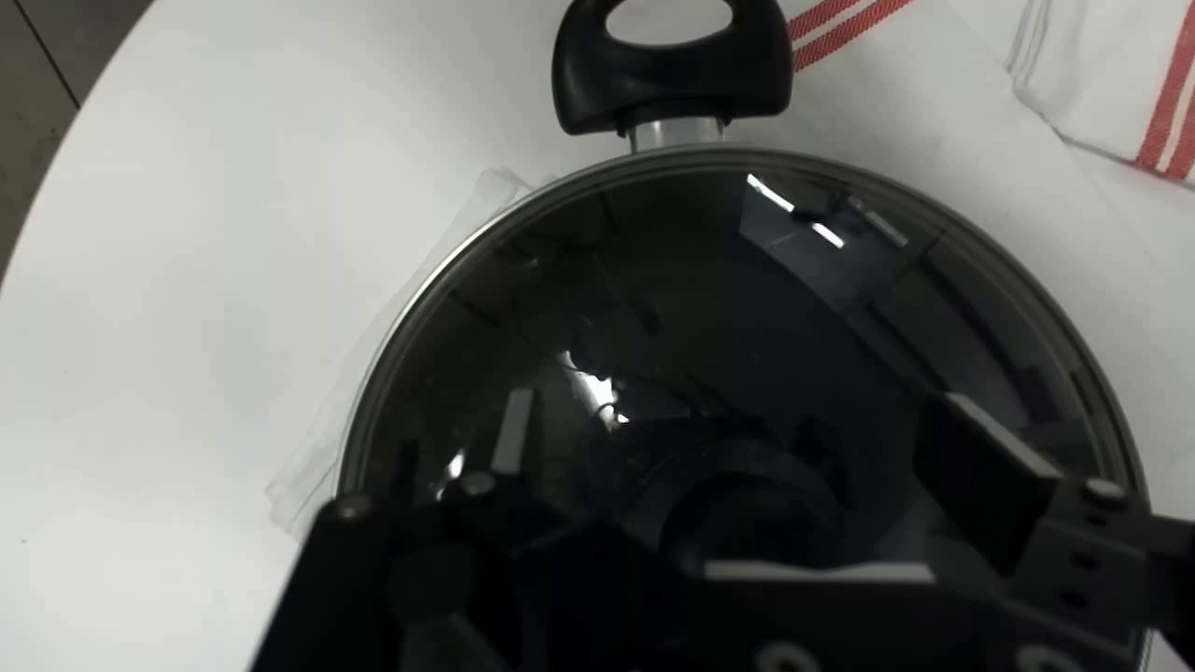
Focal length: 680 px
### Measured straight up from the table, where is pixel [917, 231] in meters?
0.112 m

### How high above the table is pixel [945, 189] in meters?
0.000 m

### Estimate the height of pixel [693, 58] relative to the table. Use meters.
0.110 m

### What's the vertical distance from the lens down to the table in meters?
0.328 m

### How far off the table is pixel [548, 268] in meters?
0.099 m

